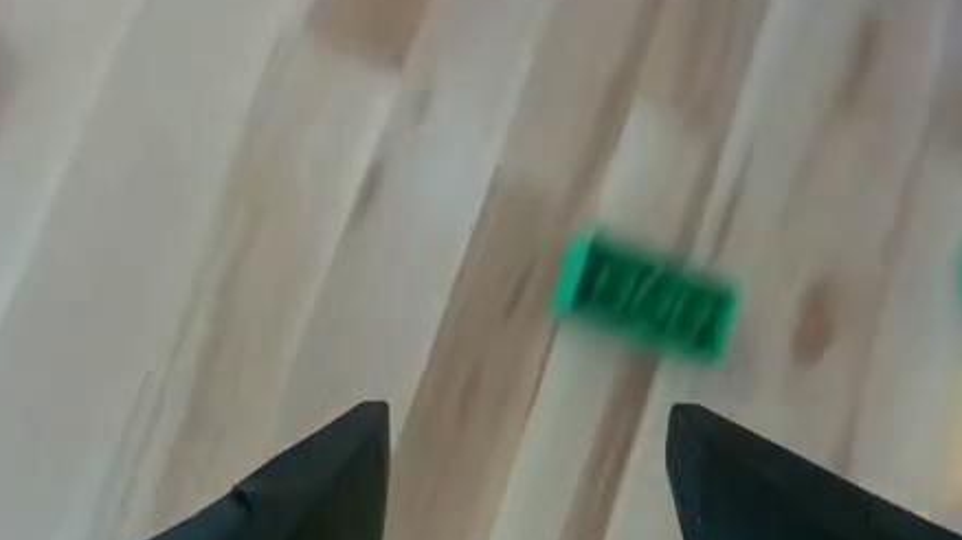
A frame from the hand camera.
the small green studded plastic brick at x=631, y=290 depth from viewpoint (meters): 0.26
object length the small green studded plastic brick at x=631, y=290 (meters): 0.07
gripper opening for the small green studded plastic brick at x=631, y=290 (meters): 0.03
